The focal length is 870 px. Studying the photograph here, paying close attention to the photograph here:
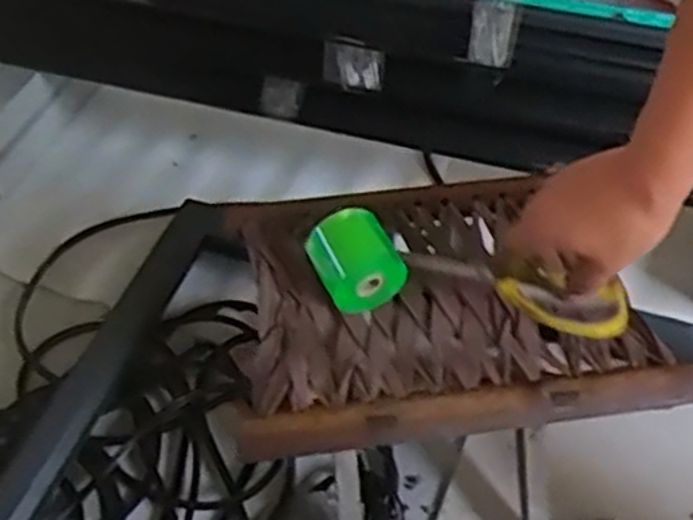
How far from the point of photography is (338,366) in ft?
2.045

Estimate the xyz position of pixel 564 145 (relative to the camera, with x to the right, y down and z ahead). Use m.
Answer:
(0.245, -0.129, 0.972)

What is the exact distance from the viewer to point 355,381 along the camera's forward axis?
61.1cm

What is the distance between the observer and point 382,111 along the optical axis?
101.3 centimetres

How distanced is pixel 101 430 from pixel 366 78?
478 mm

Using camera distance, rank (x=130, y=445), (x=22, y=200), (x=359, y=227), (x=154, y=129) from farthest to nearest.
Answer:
1. (x=154, y=129)
2. (x=22, y=200)
3. (x=130, y=445)
4. (x=359, y=227)

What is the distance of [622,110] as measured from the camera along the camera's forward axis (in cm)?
91.0

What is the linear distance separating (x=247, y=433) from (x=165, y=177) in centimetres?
65.5

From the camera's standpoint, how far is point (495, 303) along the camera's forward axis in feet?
2.144

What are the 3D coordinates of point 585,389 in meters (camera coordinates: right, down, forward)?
(0.162, 0.088, 0.588)

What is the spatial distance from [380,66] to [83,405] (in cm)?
47.9

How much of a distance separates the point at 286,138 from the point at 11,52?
0.372m

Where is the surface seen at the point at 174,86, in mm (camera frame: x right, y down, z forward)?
(-203, -205, 1030)

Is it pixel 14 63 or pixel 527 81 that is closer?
pixel 527 81

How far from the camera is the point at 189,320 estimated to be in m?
0.983

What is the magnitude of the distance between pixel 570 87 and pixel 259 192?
0.436 m

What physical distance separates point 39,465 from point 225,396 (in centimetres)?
19.1

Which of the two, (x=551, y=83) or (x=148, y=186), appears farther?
(x=148, y=186)

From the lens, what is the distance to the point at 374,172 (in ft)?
3.888

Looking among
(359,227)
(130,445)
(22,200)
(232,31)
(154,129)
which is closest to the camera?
(359,227)

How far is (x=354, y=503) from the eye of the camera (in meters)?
0.755

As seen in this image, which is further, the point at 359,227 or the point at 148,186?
the point at 148,186

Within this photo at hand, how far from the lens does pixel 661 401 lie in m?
0.586
